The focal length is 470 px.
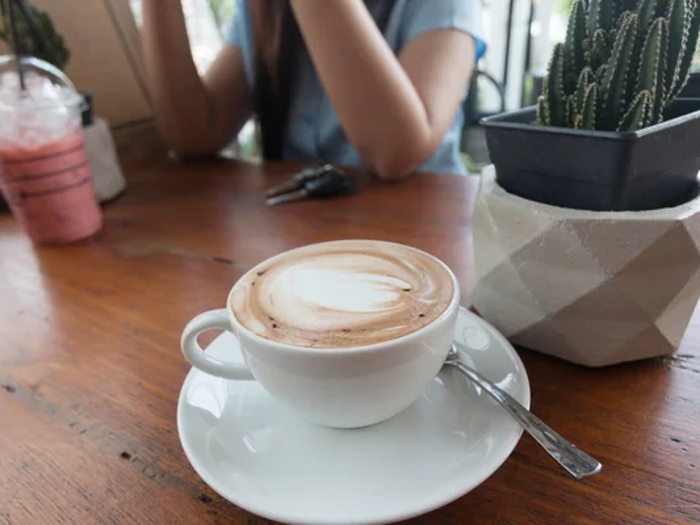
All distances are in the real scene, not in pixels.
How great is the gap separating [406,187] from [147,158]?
2.17 ft

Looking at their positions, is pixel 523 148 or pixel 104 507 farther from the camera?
pixel 523 148

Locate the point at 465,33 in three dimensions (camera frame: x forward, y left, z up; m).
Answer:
(0.83, -0.20, 0.40)

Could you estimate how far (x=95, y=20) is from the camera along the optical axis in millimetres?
1079

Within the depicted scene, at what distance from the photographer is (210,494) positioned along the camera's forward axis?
27 cm

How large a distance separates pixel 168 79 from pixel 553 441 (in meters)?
0.96

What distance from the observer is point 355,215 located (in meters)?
0.68

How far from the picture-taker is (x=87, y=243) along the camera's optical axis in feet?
2.18

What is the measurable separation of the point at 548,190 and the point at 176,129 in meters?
0.85

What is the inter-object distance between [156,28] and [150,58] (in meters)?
0.07

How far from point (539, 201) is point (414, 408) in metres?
0.17

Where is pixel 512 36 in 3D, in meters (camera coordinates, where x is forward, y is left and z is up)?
(1.58, -0.54, 0.76)

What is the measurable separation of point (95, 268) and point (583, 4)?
58 centimetres

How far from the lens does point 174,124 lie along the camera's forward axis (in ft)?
3.22

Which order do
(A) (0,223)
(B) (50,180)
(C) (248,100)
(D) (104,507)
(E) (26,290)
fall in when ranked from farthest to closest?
(C) (248,100) > (A) (0,223) > (B) (50,180) > (E) (26,290) > (D) (104,507)

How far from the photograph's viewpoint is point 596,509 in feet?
0.81

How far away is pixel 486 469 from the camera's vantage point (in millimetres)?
245

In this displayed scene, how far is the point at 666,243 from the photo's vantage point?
11.9 inches

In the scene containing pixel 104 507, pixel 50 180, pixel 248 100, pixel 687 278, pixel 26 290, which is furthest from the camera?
pixel 248 100

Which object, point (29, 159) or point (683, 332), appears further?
point (29, 159)

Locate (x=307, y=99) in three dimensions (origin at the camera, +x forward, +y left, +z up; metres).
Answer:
(1.09, 0.10, 0.38)

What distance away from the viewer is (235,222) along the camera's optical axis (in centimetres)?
68

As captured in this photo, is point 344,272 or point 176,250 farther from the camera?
point 176,250
